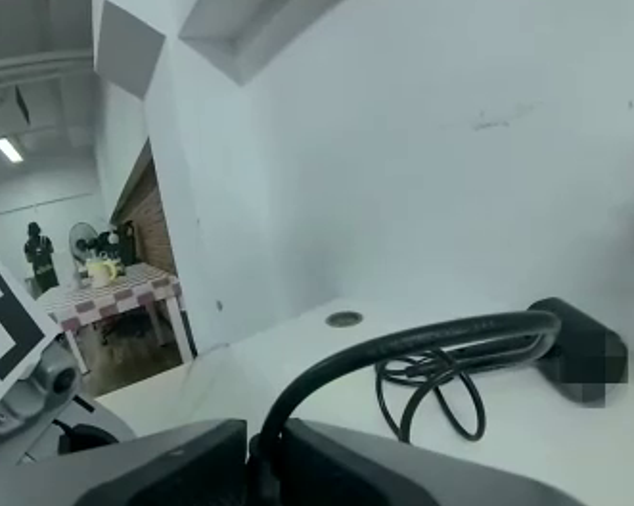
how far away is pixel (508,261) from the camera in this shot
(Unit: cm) 38.3 cm
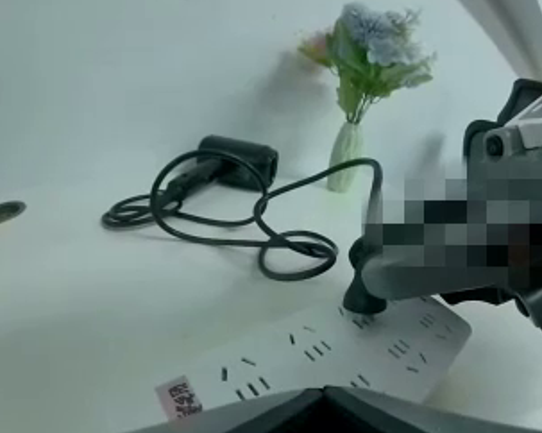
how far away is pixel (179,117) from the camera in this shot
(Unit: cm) 45.5 cm
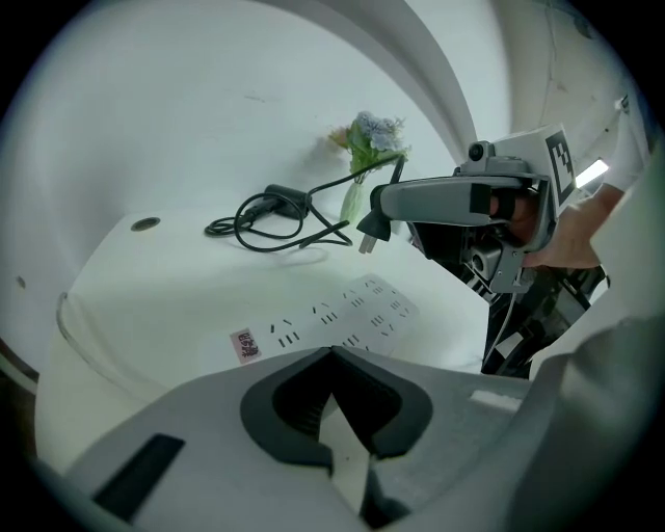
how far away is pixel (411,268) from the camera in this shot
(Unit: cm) 36.8 cm
